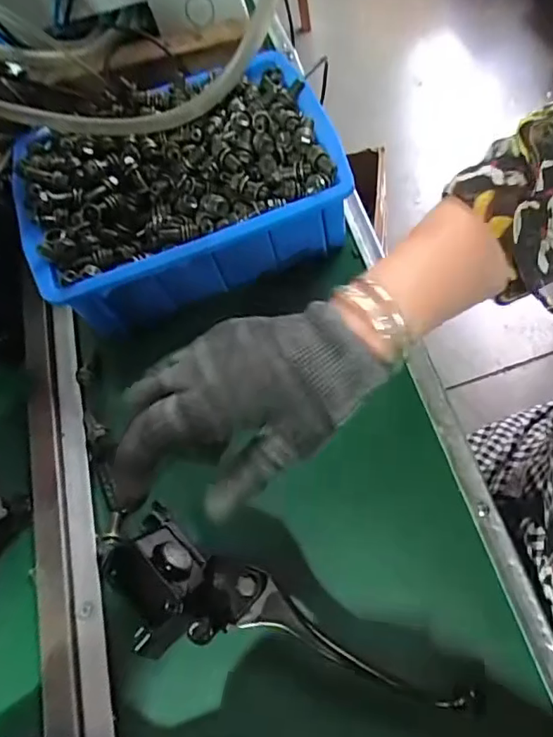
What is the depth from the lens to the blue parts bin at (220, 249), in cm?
44.1
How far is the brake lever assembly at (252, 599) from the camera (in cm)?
31.2
